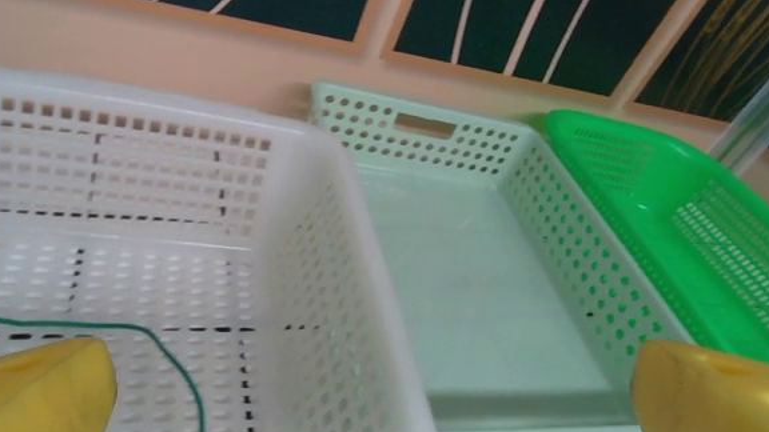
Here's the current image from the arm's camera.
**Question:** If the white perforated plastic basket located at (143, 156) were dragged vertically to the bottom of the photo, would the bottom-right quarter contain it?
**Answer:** No.

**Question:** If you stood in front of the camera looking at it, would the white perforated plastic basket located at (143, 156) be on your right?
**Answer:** Yes.

